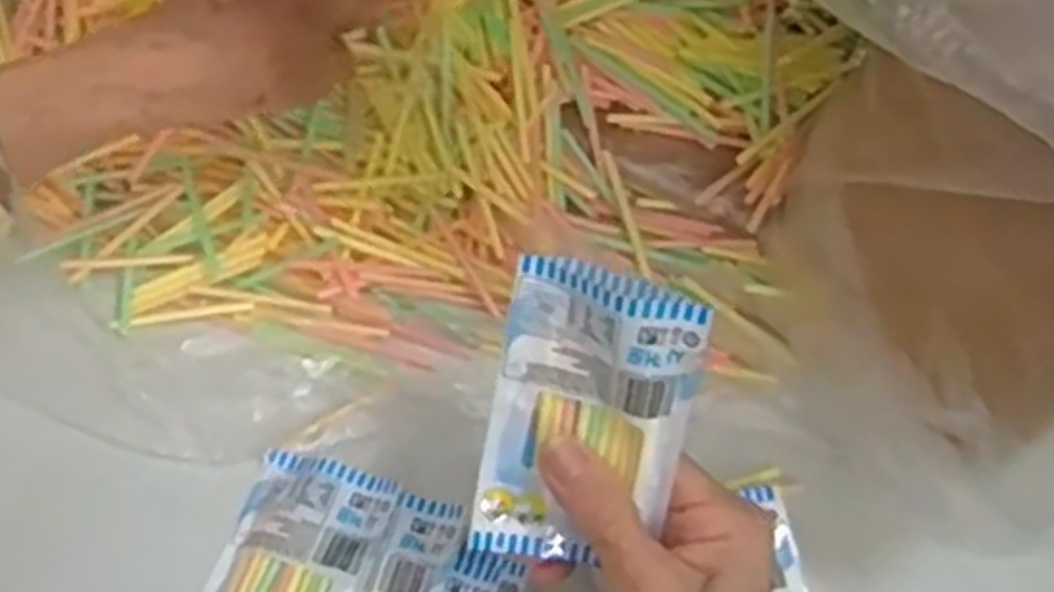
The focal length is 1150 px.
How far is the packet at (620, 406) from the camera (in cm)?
37.5
